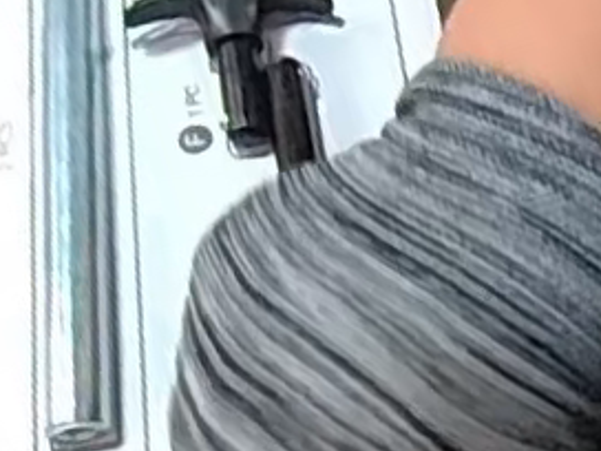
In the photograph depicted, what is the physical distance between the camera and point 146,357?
13.86 inches

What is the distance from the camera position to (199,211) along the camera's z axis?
37.4 cm

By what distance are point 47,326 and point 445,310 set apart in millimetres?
148

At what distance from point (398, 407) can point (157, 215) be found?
0.15m

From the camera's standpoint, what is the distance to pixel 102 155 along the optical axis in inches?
15.00

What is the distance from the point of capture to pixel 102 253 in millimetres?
367

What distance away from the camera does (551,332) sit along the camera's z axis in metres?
0.24

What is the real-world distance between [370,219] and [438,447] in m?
0.05

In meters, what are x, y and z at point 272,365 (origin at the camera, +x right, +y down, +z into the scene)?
(-0.005, 0.025, 0.245)

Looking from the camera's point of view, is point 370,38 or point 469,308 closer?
point 469,308

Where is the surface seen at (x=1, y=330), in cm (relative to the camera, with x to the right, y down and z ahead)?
(-7.5, 2.6, 35.6)

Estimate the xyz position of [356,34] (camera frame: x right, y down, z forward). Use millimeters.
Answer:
(17, -56, 397)

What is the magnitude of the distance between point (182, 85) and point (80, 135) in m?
0.03

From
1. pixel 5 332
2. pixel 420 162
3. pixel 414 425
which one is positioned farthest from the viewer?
pixel 5 332

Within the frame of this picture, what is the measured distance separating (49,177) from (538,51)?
0.16 meters

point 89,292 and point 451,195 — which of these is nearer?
point 451,195

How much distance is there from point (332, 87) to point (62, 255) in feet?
0.29

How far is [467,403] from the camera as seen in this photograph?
239mm

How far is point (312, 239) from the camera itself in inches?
10.28

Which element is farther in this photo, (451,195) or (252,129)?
(252,129)

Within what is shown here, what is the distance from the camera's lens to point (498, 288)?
0.801 ft

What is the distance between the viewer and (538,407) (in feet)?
0.80

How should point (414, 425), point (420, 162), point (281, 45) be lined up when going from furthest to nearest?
point (281, 45)
point (420, 162)
point (414, 425)
